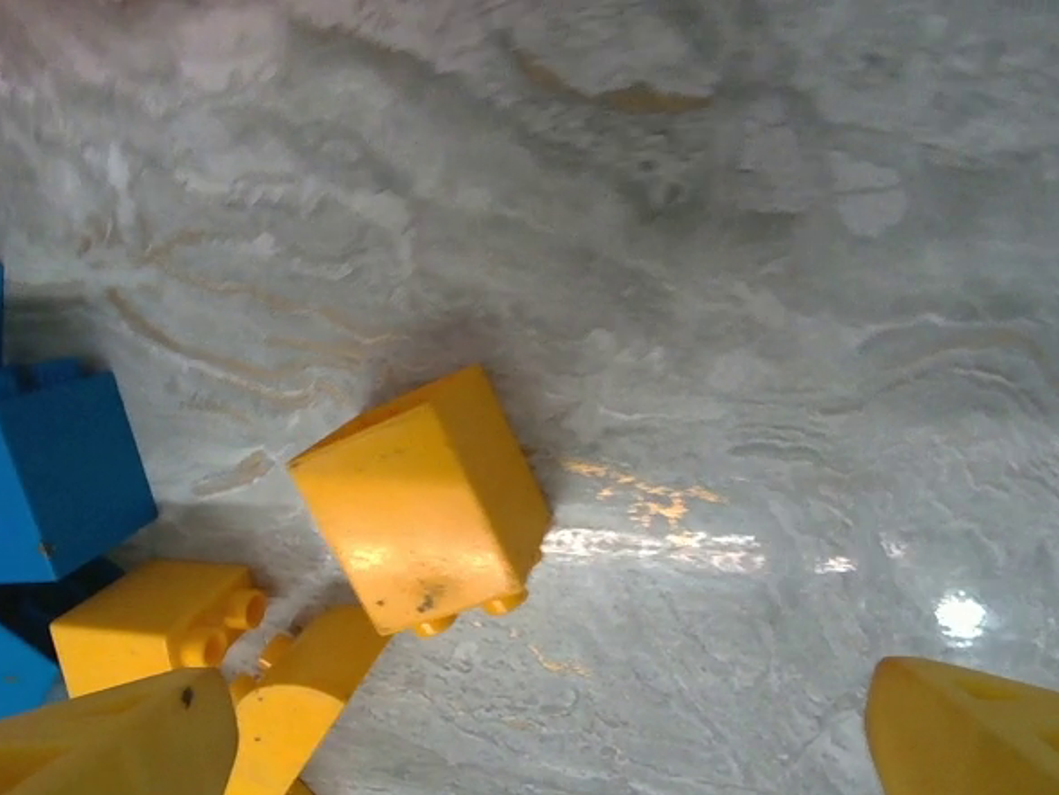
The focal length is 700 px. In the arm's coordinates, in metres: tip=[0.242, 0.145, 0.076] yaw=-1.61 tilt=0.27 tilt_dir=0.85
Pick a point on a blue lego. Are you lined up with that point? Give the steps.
Blue lego: pixel (11, 678)
Where the gripper would land: (608, 518)
Offset right in the picture ≈ -0.132 m
Offset up in the picture ≈ -0.035 m
Picture right, in the arm's axes = (cos(yaw), sin(yaw)) = (cos(-1.61), sin(-1.61)) = (-0.039, -0.999)
Picture up, in the arm's axes = (-sin(yaw), cos(yaw)) = (0.999, -0.039)
Move = offset right * picture right + offset up * picture up = -0.132 * (-0.039, -0.999) + (-0.035) * (0.999, -0.039) = (-0.030, 0.133) m
New position = tip + move = (0.242, 0.145) + (-0.030, 0.133) = (0.212, 0.278) m
Length of the move = sqrt((-0.030)^2 + 0.133^2) = 0.136 m
Lined up (within 0.02 m)? 0.136 >= 0.02, so no
